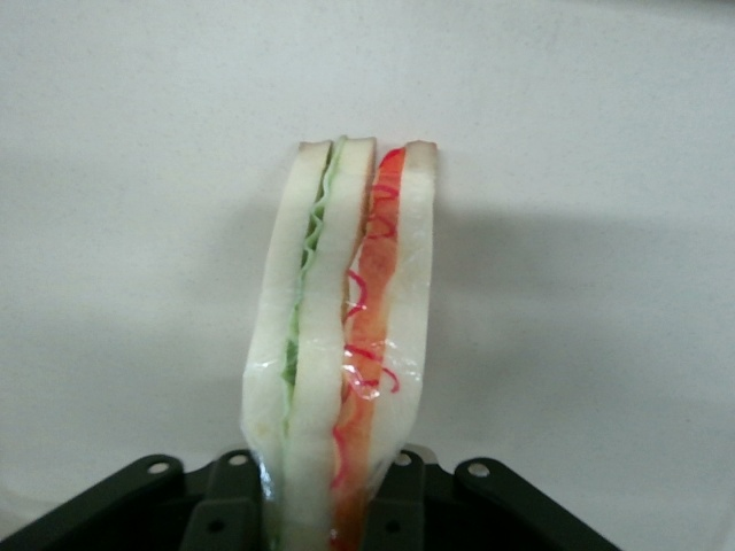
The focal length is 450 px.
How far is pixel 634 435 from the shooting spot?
0.202 metres

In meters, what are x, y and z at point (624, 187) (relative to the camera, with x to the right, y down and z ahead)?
(0.097, -0.036, 0.169)

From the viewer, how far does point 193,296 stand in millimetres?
185

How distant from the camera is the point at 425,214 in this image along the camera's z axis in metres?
0.139

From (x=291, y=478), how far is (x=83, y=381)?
0.464ft

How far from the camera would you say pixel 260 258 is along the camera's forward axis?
0.180 meters

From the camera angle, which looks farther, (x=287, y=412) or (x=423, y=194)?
(x=423, y=194)

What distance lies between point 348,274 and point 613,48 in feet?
0.408

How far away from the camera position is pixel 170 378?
19.7 centimetres

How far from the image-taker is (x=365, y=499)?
10.6cm

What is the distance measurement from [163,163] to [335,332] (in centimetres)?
10.6

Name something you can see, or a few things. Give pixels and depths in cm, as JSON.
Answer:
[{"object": "pale tray", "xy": [597, 230], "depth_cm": 17.4}, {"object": "sandwich", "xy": [345, 333], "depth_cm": 11.7}]

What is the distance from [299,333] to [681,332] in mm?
165

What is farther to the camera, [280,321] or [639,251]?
[639,251]

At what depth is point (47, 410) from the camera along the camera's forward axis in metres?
0.202

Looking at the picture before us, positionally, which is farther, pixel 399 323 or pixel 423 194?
pixel 423 194

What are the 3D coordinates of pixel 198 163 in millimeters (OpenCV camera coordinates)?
(-66, -45, 170)

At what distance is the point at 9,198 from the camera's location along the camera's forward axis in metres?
0.174
